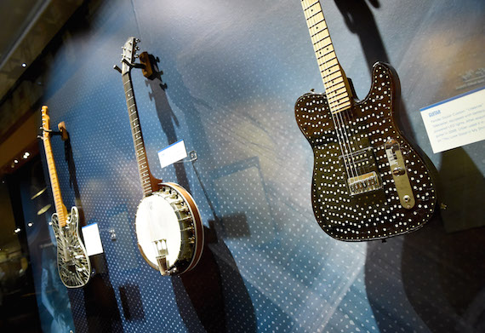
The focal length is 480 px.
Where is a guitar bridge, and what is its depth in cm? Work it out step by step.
Pixel: (361, 171)
Edge pixels: (357, 151), (365, 192)
Apparent size = √((365 − 357)² + (192 − 151)²) = 42 px
Actual size ≈ 11.7 cm
Distance from the camera = focal length × actual size / apparent size = 480 × 11.7 / 42 = 133.7 cm
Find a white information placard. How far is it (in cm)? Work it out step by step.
Pixel: (456, 121)
Edge pixels: (429, 137), (484, 103)
Apparent size = √((484 − 429)² + (137 − 103)²) = 65 px
Actual size ≈ 17.4 cm
Distance from the camera = focal length × actual size / apparent size = 480 × 17.4 / 65 = 128.5 cm
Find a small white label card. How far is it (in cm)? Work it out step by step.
Pixel: (92, 239)
Edge pixels: (88, 224), (95, 254)
Apparent size = √((95 − 88)² + (254 − 224)²) = 31 px
Actual size ≈ 14.7 cm
Distance from the camera = focal length × actual size / apparent size = 480 × 14.7 / 31 = 227.6 cm
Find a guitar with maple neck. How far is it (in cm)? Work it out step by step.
Pixel: (65, 223)
Edge pixels: (42, 107), (78, 286)
Apparent size = √((78 − 42)² + (286 − 107)²) = 183 px
Actual size ≈ 88.5 cm
Distance from the camera = focal length × actual size / apparent size = 480 × 88.5 / 183 = 232.1 cm
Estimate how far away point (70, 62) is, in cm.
252.9
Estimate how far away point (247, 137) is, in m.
1.73
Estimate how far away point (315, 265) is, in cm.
156.3
